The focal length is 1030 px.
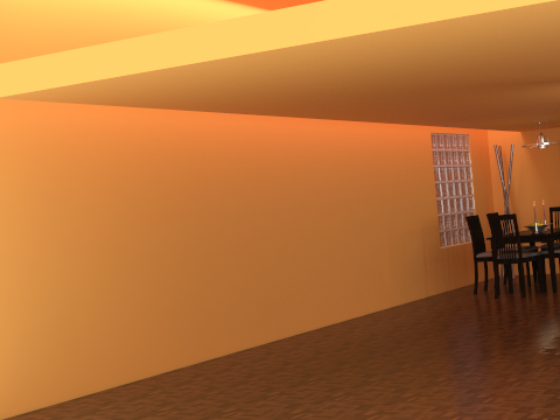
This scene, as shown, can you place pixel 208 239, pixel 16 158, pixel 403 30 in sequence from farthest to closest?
pixel 208 239 > pixel 16 158 > pixel 403 30

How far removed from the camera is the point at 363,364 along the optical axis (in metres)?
6.53

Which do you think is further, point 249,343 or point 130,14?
point 249,343

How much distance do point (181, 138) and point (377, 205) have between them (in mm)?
2958

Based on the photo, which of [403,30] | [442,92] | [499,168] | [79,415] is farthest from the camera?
[499,168]

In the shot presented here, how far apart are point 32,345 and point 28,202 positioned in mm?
827

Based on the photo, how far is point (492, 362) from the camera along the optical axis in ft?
20.1

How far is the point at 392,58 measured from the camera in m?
5.08

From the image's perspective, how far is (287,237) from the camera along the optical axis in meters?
8.46

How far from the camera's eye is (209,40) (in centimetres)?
470

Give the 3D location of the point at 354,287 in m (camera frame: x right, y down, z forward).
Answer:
(0.67, 0.70, 9.32)

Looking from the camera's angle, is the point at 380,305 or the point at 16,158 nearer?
the point at 16,158

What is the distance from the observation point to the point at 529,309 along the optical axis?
339 inches

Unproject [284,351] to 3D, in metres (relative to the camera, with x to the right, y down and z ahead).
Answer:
(0.03, 1.02, 7.51)

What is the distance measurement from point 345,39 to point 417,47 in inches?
20.5

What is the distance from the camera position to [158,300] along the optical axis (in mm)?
7053

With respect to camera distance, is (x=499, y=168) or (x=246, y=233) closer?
(x=246, y=233)

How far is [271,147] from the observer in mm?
8352

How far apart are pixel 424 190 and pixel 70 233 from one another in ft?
16.8

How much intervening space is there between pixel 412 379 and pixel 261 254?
256 centimetres

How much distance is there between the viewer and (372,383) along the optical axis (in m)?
5.82

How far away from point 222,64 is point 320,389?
1990mm

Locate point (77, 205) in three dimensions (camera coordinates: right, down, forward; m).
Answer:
(-1.23, -0.03, 6.49)
